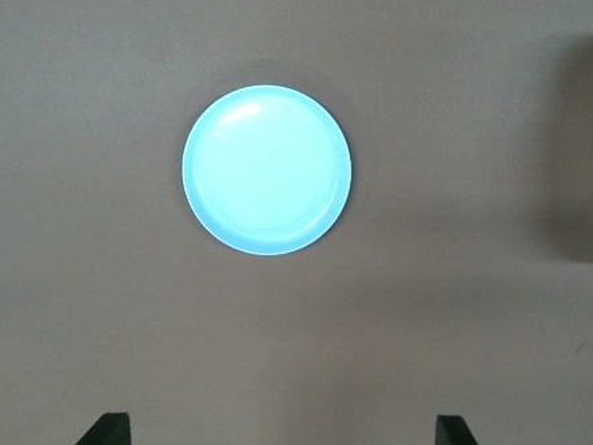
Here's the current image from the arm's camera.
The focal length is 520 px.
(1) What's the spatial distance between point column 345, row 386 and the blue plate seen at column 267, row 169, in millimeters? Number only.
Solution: 283
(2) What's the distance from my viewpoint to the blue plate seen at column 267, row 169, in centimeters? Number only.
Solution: 58.9
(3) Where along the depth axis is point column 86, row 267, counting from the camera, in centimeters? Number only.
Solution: 61.3
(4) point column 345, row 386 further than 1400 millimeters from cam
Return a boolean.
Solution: False
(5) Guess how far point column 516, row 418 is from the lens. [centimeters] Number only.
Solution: 63.6
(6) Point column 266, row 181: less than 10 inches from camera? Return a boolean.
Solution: False
